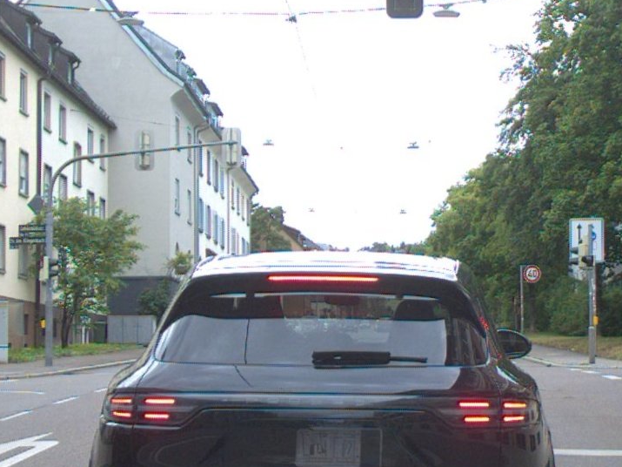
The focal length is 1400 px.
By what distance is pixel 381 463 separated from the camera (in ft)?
17.2

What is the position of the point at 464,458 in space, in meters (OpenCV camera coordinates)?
(0.58, 0.82, 5.30)

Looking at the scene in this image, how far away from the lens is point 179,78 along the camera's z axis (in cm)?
6957

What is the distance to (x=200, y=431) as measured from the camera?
17.3 feet

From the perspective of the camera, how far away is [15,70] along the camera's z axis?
52223 mm

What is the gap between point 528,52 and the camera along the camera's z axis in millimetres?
54528

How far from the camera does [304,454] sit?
5307mm

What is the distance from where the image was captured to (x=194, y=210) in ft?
253

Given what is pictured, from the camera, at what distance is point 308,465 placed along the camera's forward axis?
5251 mm

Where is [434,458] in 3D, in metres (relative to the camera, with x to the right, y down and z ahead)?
(0.47, 0.81, 5.25)

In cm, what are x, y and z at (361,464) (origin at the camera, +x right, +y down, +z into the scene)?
(19, 82, 523)

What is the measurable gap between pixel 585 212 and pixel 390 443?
127ft

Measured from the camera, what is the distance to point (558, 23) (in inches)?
1759

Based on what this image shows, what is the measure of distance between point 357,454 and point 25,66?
49.9m
